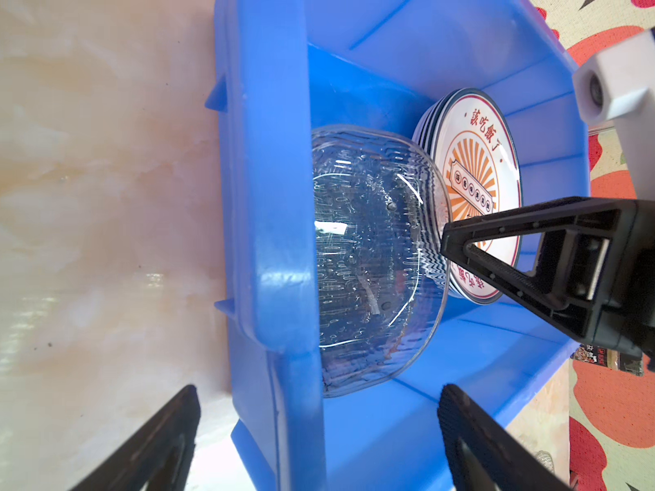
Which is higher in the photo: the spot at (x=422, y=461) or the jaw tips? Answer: The jaw tips.
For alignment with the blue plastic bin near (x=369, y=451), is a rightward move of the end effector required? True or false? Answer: True.
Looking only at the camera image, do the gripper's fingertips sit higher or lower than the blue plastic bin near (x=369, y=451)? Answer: Higher.
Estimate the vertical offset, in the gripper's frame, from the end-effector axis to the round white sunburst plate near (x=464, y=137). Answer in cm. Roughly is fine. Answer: Up 5 cm.
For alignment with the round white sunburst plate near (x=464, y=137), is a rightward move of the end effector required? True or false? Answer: True.
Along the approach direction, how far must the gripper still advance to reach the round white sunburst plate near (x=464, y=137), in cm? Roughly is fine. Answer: 20 cm.
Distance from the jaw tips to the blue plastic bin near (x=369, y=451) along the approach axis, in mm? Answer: 6 mm.
